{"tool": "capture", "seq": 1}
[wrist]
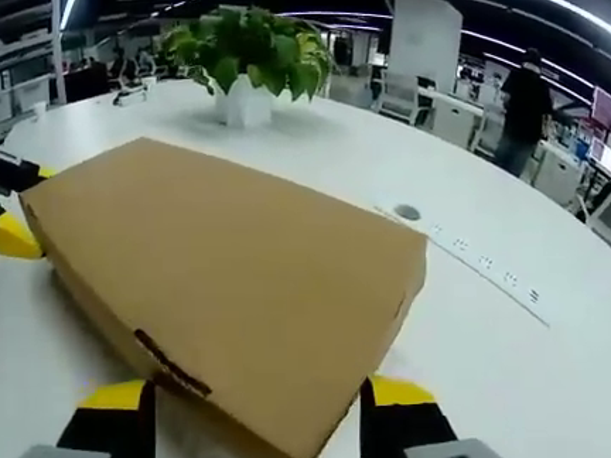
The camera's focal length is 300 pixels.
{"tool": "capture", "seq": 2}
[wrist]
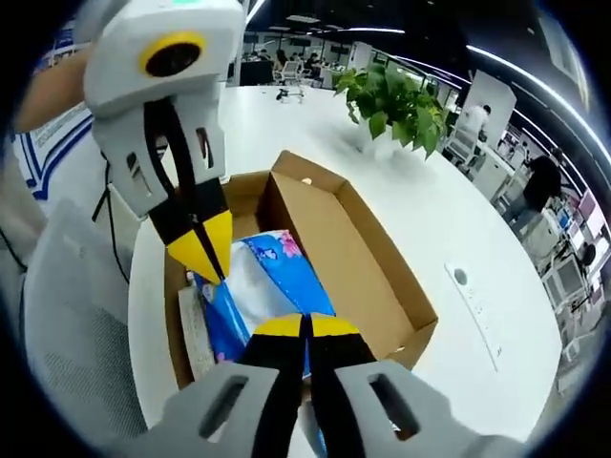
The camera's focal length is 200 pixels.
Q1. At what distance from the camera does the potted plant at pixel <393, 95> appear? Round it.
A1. Around 41cm

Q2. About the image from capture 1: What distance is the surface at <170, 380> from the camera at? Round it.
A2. Around 9cm

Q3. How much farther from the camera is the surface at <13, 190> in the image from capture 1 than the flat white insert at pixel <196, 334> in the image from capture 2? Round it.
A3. 3cm

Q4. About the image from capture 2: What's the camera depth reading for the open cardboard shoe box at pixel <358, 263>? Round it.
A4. Around 27cm

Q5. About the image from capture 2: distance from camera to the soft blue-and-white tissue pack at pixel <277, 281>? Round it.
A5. Around 14cm

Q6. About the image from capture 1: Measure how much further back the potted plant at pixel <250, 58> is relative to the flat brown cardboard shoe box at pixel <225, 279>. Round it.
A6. Around 40cm

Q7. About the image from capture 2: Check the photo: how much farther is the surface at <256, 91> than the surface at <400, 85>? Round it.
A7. Around 73cm

